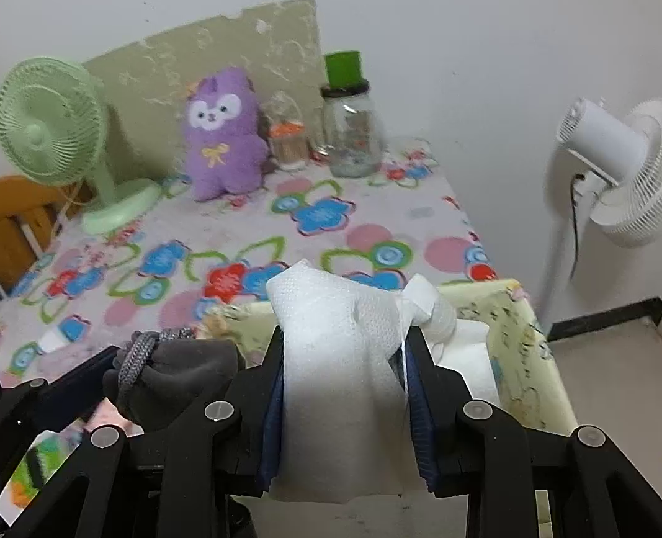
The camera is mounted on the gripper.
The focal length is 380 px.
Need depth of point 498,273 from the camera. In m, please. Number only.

0.883

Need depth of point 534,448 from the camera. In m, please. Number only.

0.068

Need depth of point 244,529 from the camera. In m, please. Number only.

0.074

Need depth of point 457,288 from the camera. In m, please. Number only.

0.222

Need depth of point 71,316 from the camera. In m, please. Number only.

0.417

